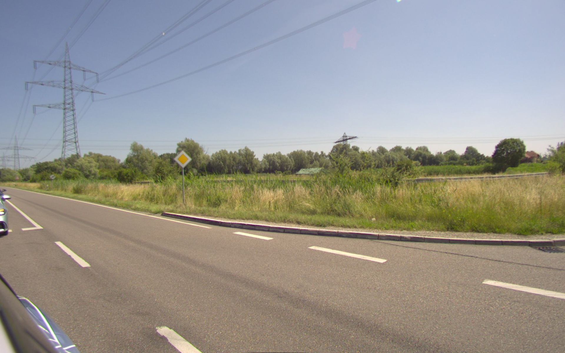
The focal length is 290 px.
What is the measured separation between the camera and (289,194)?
13.6 m

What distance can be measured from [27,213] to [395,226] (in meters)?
16.4

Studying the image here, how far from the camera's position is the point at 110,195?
25.0 metres

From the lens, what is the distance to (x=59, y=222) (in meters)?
10.9

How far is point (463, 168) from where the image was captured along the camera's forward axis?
226ft

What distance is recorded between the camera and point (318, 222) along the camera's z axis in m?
8.45

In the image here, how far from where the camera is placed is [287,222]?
29.7ft

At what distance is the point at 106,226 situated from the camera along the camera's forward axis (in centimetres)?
980

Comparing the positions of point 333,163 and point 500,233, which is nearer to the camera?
point 500,233

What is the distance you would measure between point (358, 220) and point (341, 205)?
3.76 ft

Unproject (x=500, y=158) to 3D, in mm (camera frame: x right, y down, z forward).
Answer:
(48449, -3567, 63894)

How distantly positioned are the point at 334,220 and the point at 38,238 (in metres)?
8.03

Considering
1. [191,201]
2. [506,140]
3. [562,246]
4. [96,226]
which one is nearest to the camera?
[562,246]

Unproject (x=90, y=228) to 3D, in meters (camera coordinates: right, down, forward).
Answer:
(-5.90, 1.63, 9.23)

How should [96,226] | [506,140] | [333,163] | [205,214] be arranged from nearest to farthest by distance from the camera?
[96,226] < [205,214] < [333,163] < [506,140]

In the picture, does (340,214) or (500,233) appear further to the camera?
(340,214)

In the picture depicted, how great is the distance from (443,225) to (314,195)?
4.65m

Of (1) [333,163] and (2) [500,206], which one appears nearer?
(2) [500,206]

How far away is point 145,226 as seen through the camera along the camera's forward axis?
981cm

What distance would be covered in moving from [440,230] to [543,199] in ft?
15.2

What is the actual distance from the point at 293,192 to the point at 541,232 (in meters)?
8.85

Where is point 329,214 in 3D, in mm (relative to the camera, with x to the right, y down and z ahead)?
(1774, 1294, 10160)

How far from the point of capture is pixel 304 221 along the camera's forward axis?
8787mm
